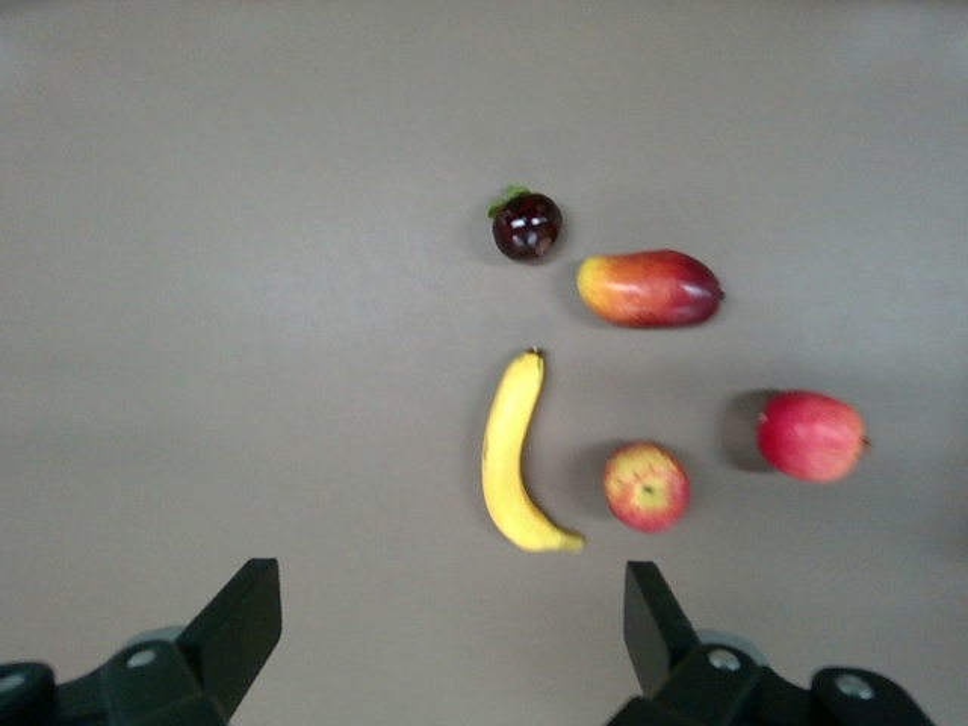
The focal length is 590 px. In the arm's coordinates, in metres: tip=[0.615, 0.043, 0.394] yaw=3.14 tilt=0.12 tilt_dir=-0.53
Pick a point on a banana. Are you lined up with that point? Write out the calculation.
Banana: pixel (515, 456)
Spot straight below the gripper: (519, 425)
Error right in the picture ≈ -0.005 m
Error up in the picture ≈ -0.028 m
Picture right, in the arm's axes = (cos(yaw), sin(yaw)) = (cos(3.14), sin(3.14)) = (-1.000, 0.002)
Picture up, in the arm's axes = (-sin(yaw), cos(yaw)) = (-0.002, -1.000)
Move = error right × picture right + error up × picture up = -0.005 × (-1.000, 0.002) + (-0.028) × (-0.002, -1.000) = (0.005, 0.028) m
New position = tip + move = (0.615, 0.043) + (0.005, 0.028) = (0.620, 0.071) m
Distance to move = √(0.005² + 0.028²) = 0.028 m
Lined up (within 0.02 m)? 0.028 ≥ 0.02, so no
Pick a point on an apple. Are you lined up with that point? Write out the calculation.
Apple: pixel (646, 484)
Spot straight below the gripper: (519, 425)
Error right in the picture ≈ 0.107 m
Error up in the picture ≈ -0.047 m
Picture right, in the arm's axes = (cos(yaw), sin(yaw)) = (cos(3.14), sin(3.14)) = (-1.000, 0.002)
Picture up, in the arm's axes = (-sin(yaw), cos(yaw)) = (-0.002, -1.000)
Move = error right × picture right + error up × picture up = 0.107 × (-1.000, 0.002) + (-0.047) × (-0.002, -1.000) = (-0.107, 0.047) m
New position = tip + move = (0.615, 0.043) + (-0.107, 0.047) = (0.508, 0.090) m
Distance to move = √((-0.107)² + 0.047²) = 0.117 m
Lined up (within 0.02 m)? 0.117 ≥ 0.02, so no
